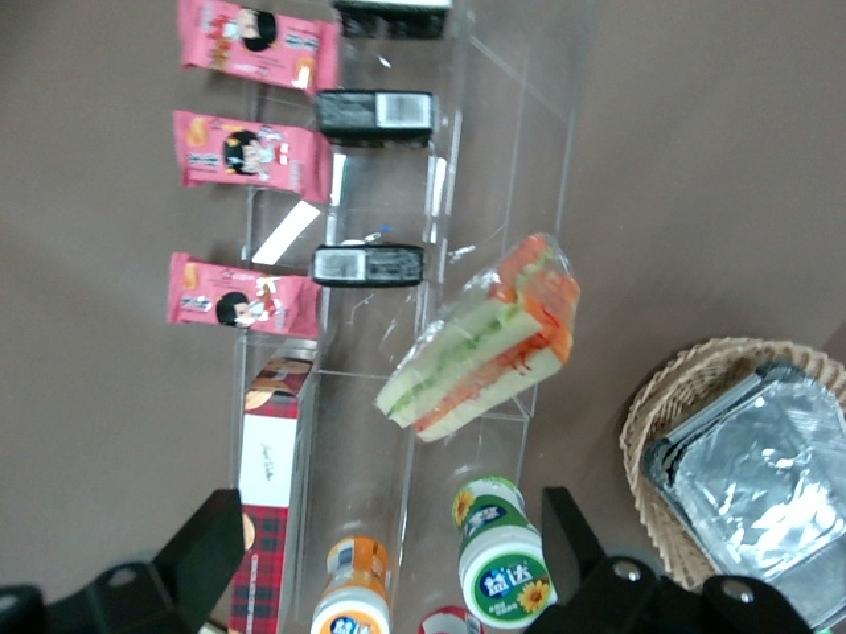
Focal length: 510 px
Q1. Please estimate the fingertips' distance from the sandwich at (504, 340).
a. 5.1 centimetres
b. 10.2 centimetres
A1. b

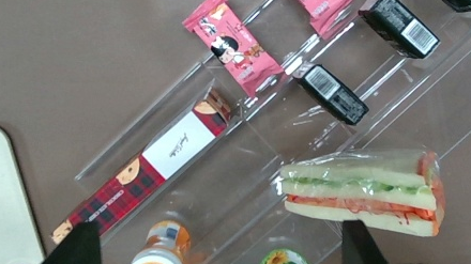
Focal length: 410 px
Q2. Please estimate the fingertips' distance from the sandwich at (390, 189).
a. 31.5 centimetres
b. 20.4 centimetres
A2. b

